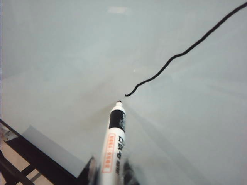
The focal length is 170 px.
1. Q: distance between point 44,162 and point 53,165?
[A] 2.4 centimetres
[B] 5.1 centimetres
[A]
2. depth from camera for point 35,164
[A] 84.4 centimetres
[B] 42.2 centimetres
[B]
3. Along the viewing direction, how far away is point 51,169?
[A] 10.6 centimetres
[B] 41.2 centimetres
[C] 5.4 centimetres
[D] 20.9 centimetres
[B]
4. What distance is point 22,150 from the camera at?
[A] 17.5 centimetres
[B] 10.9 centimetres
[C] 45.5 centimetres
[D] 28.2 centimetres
[C]
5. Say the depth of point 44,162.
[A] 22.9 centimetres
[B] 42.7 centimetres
[B]
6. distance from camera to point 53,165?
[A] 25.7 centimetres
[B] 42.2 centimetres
[B]
